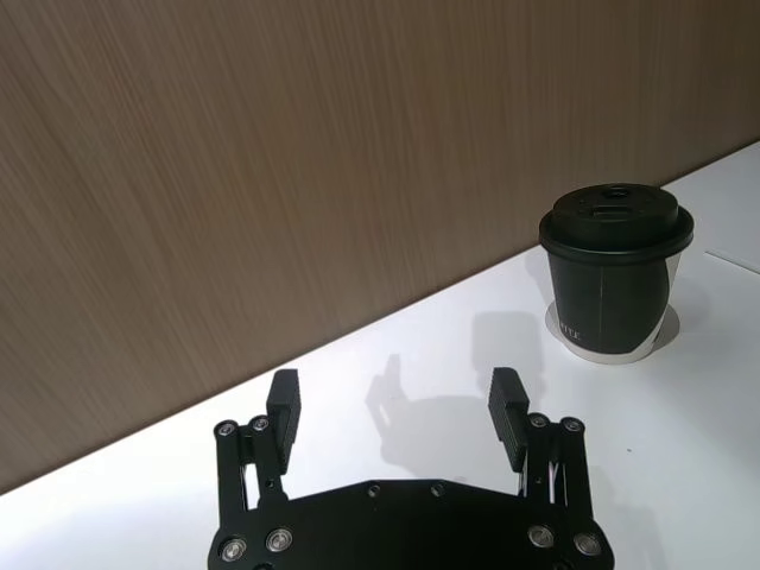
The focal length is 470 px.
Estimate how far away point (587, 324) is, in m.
0.312
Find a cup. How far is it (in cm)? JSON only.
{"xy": [613, 238], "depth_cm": 27.2}
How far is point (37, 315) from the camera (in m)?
0.308
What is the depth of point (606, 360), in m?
0.322
